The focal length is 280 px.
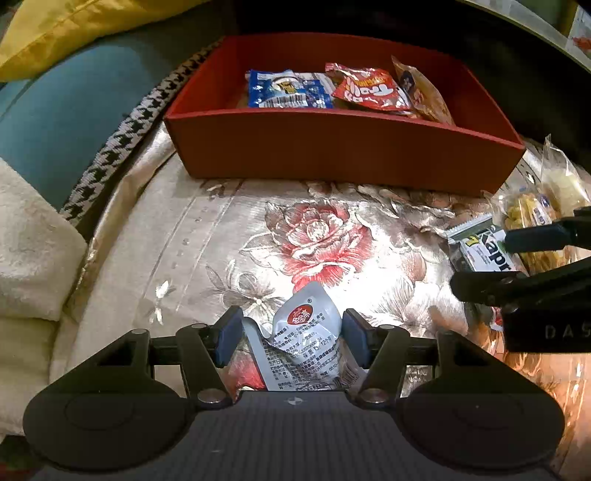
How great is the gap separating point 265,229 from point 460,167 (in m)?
0.164

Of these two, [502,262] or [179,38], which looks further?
[179,38]

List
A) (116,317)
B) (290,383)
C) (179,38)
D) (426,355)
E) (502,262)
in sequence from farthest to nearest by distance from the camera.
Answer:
(179,38) → (116,317) → (502,262) → (290,383) → (426,355)

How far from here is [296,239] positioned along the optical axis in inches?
7.90

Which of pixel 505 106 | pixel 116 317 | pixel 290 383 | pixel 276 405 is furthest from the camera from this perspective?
pixel 505 106

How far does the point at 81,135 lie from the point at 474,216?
336 millimetres

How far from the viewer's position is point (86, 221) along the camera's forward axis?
0.188 metres

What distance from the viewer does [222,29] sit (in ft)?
0.920

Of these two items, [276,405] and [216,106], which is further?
[216,106]

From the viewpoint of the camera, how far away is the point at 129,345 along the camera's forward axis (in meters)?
0.083

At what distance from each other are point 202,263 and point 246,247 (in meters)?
0.035

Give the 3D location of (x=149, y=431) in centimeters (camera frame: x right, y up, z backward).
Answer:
(-3.2, -4.0, -4.5)

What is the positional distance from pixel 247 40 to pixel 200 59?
6.0cm

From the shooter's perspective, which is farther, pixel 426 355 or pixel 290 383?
pixel 290 383

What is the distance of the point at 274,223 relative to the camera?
20.7 cm

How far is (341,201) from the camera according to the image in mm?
214

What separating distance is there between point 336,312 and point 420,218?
0.114 meters

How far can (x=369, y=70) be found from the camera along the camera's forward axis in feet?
0.803

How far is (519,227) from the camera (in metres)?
0.171

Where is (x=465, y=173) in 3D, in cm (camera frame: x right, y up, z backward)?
(14.1, 6.3, -19.0)

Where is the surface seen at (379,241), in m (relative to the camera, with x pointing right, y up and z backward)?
(0.062, 0.006, -0.197)

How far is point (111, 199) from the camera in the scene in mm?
207

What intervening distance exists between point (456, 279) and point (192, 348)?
145 mm
